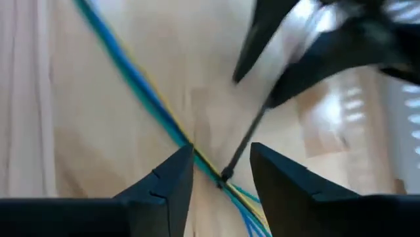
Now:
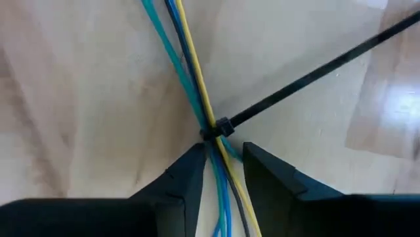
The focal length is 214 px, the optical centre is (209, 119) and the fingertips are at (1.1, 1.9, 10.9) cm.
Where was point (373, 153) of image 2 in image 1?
[324, 154]
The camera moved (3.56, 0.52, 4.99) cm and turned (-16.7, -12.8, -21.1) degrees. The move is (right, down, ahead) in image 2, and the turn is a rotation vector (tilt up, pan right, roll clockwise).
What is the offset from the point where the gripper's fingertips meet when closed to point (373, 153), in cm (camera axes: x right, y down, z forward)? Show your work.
Match in image 1: (324, 154)
Lens distortion: small
Without the rotation = (324, 154) rotated by (16.7, 12.8, 21.1) degrees = (376, 146)
Parallax in y = 146 - 153 = -7 px, too small to triangulate
Estimated depth ~ 11.9 cm
Right of the camera = (x - centre x) * depth / focal length = (373 - 209) * 11.9 / 214 = 9.1 cm
Down from the camera = (y - centre y) * depth / focal length = (153 - 119) * 11.9 / 214 = 1.9 cm
Offset = (right, down, depth) - fingertips = (9.1, 1.9, 11.9) - (1.1, 1.9, 10.9) = (8.0, 0.0, 1.0) cm
Between the fingers? no
